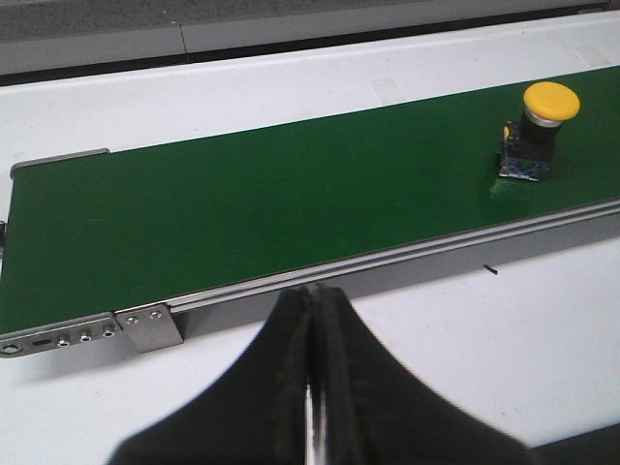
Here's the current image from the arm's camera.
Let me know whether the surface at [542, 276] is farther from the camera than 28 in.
No.
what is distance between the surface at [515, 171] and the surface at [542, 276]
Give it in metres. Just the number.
0.102
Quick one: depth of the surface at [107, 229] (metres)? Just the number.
0.359
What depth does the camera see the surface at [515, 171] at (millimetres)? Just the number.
390
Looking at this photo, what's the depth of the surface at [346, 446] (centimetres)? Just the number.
6.3
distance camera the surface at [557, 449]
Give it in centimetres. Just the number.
34.1
